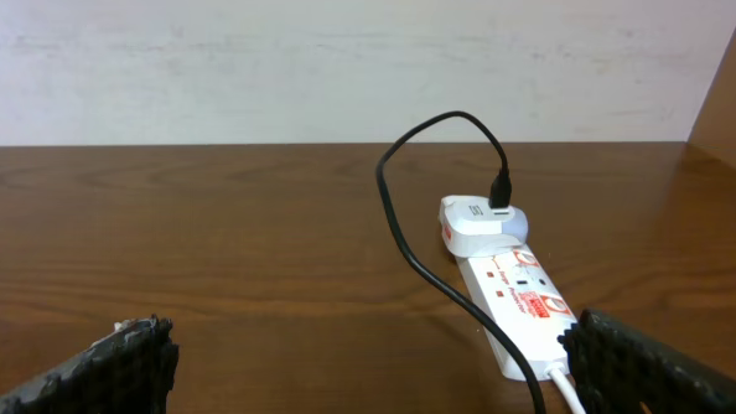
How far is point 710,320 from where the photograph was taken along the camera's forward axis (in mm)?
322

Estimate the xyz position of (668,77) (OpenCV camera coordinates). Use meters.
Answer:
(0.444, -0.191, 0.596)

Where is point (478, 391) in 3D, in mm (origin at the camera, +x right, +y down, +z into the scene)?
(73, 121, 265)

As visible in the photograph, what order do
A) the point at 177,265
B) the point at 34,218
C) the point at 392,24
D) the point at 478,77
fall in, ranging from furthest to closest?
the point at 478,77, the point at 392,24, the point at 34,218, the point at 177,265

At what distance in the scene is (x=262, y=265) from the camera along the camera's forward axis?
14.59 inches

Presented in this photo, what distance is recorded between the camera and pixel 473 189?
19.72 inches

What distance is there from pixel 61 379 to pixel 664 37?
0.73 meters

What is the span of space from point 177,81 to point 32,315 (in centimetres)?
35.9

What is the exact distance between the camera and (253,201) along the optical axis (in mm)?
470

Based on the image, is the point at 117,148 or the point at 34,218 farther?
the point at 117,148

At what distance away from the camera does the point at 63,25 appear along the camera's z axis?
509 mm

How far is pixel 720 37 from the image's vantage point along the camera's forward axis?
57.0cm

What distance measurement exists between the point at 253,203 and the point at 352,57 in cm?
25.0

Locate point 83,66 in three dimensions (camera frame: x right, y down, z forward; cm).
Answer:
(-39.0, -19.3, 53.8)

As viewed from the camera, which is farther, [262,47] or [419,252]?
[262,47]

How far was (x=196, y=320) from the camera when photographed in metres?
0.31

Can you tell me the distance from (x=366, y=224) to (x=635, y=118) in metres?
0.49

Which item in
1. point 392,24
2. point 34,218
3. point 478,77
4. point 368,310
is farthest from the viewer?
point 478,77

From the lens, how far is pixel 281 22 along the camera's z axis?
52.8 cm

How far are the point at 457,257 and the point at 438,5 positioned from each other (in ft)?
1.15

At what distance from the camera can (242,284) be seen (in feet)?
1.14

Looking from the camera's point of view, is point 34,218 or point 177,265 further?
point 34,218

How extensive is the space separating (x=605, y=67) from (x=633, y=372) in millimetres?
636
